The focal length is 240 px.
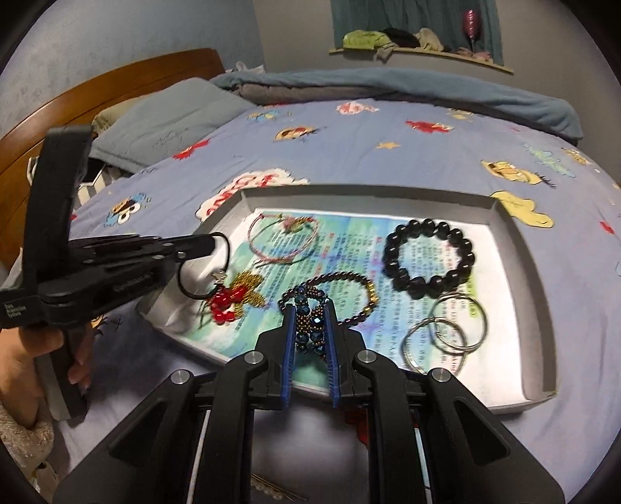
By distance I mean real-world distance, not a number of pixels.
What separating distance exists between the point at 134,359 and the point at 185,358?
2.39 inches

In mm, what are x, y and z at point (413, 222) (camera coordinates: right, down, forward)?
(98, -29, 206)

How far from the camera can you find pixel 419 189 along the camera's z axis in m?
0.208

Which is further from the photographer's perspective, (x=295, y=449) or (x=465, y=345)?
(x=465, y=345)

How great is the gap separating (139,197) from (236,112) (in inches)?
26.23

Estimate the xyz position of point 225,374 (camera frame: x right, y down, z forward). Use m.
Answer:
(-0.026, 0.039, 0.067)

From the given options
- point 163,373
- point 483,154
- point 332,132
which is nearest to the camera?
point 163,373

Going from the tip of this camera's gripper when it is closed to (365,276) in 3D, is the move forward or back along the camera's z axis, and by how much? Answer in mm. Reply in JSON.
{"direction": "forward", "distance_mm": 54}

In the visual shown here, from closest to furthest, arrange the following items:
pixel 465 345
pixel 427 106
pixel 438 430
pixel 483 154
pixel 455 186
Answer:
pixel 438 430 → pixel 465 345 → pixel 455 186 → pixel 483 154 → pixel 427 106

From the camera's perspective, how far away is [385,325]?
15.3 cm

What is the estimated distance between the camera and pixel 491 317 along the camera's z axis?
131mm

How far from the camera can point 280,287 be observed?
0.640 feet

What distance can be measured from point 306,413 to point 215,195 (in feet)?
1.055

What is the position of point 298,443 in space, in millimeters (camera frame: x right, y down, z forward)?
(-5, 106, 103)

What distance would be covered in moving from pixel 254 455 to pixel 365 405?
9.2 centimetres

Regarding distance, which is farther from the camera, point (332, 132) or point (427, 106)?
point (427, 106)

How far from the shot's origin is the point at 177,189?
1.307 feet

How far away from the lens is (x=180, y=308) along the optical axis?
0.632 feet

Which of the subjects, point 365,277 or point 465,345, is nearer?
point 465,345

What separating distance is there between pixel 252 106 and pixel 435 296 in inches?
44.31

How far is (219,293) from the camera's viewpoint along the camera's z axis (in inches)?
7.70

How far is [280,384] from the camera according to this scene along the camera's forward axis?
0.065 m

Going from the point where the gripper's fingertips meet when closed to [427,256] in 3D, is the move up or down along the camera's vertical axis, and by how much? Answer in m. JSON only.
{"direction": "up", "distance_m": 0.034}

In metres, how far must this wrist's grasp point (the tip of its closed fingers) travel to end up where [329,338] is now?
0.039

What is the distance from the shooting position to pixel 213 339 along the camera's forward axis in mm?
164

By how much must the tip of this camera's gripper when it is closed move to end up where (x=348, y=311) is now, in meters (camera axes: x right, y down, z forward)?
(0.029, 0.005, 0.038)

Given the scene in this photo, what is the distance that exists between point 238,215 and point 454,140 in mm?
471
